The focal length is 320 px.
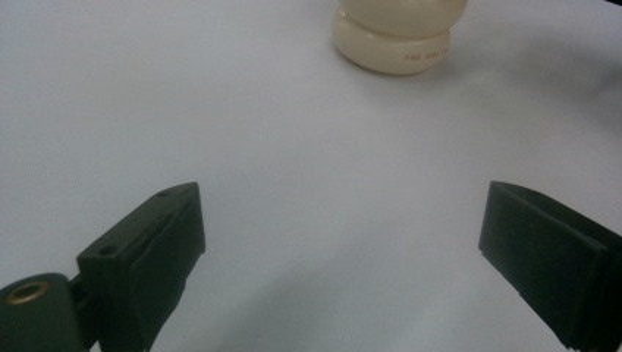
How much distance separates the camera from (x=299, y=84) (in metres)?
0.246

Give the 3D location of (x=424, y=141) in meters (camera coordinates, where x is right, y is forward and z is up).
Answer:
(0.077, 0.216, 0.024)

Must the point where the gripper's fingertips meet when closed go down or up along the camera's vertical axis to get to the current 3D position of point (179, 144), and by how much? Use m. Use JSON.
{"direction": "up", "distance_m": 0.027}

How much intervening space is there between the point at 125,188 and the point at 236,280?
8.2 centimetres

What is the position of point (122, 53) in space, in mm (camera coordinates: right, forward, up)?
(-149, 250, 97)

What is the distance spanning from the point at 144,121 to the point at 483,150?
225 millimetres

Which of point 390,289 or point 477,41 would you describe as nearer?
point 390,289

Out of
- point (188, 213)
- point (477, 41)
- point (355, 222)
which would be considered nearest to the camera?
point (188, 213)

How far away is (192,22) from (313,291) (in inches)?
10.61

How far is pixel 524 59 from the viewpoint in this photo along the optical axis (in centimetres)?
31.0

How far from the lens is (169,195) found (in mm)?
78

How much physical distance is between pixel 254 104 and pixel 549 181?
0.201m

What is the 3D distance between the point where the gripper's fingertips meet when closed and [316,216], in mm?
58

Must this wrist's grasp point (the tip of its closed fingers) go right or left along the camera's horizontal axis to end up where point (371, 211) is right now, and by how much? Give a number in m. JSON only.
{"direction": "right", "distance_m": 0.024}

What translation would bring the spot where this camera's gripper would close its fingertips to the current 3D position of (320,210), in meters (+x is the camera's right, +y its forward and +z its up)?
(-0.005, 0.059, -0.011)

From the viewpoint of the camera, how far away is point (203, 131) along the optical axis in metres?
0.203

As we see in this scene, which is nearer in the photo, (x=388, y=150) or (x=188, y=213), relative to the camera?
(x=188, y=213)

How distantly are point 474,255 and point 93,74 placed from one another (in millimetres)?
277

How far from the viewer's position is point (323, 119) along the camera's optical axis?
0.221 metres

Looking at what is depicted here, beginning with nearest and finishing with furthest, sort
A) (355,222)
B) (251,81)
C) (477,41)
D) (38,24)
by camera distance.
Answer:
(355,222) < (251,81) < (38,24) < (477,41)

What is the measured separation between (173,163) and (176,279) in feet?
0.410

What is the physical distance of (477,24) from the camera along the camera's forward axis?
0.357m

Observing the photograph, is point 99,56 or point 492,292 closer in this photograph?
point 492,292

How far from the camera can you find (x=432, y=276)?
0.503 feet

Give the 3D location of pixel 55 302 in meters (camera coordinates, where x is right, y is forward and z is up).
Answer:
(-0.041, 0.050, -0.020)

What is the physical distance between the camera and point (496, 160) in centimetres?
21.1

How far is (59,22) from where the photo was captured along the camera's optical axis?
27.1cm
